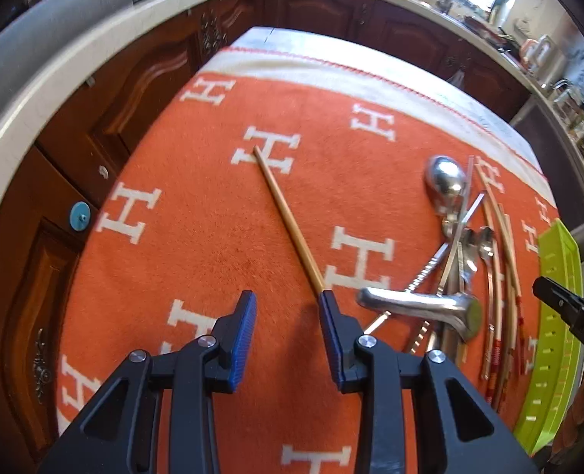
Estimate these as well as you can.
Looking at the surface at (142, 96) and the surface at (177, 178), the camera sits closer to the surface at (177, 178).
The scene depth at the surface at (192, 58) is 0.328 m.
Seen from the camera, of the surface at (468, 127) and the single wooden chopstick near (286, 221) the further one is the surface at (468, 127).
Looking through the camera, the surface at (117, 362) is about 0.105 m away.
Looking through the camera, the surface at (314, 399) is about 0.115 m away.
The surface at (461, 83) is at a depth of 0.565 m.
